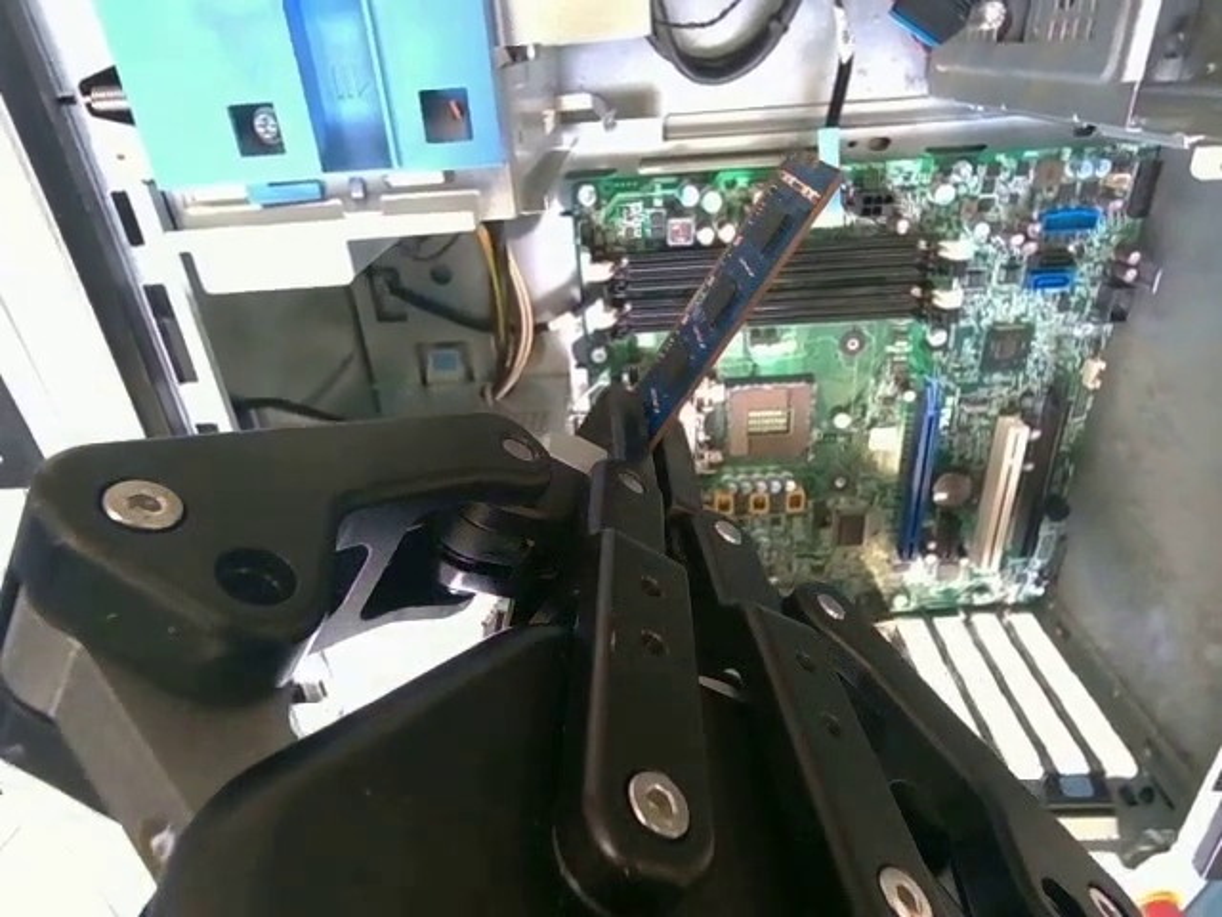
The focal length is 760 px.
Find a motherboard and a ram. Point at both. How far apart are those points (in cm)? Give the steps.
Motherboard: at (860, 423), depth ~ 37.1 cm
Ram: at (736, 287), depth ~ 13.8 cm
Offset in the image plane ~ 10.1 cm
Depth offset = 37.1 - 13.8 = 23.3 cm
Distance = sqrt(offset in the image plane**2 + depth offset**2) = sqrt(10.1**2 + 23.3**2) = 25.4 cm
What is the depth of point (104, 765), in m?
0.065
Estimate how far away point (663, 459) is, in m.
0.144
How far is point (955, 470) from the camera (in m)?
0.382
